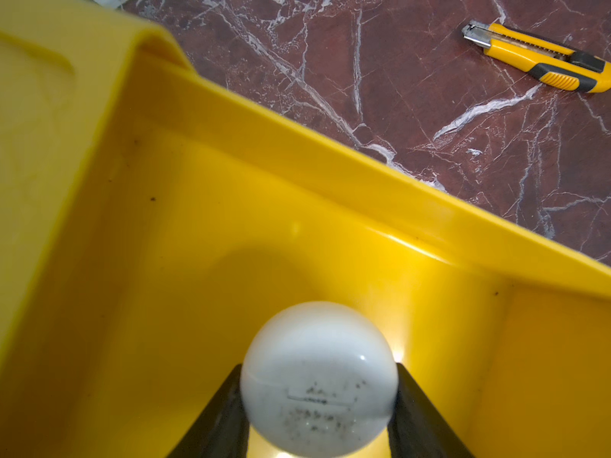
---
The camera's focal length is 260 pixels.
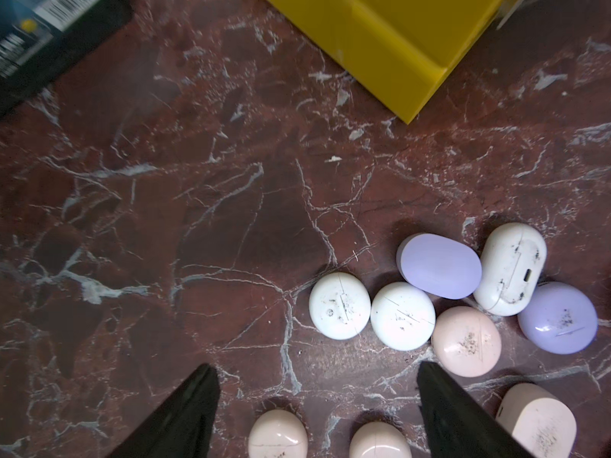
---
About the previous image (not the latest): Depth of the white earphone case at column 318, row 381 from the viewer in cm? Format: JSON {"value_cm": 7.2}
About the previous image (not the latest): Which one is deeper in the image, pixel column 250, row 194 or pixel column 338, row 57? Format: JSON {"value": "pixel column 338, row 57"}
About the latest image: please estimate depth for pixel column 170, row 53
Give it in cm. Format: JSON {"value_cm": 23.7}
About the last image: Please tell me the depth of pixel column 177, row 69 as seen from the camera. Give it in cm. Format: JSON {"value_cm": 23.7}
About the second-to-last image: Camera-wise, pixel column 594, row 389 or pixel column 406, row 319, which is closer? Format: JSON {"value": "pixel column 594, row 389"}
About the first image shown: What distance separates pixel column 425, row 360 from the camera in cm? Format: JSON {"value_cm": 11.8}
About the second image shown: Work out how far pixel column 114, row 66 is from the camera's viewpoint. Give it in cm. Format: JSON {"value_cm": 24.4}
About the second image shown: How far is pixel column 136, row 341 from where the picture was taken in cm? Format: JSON {"value_cm": 24.4}
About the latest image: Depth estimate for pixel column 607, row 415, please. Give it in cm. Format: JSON {"value_cm": 19.3}
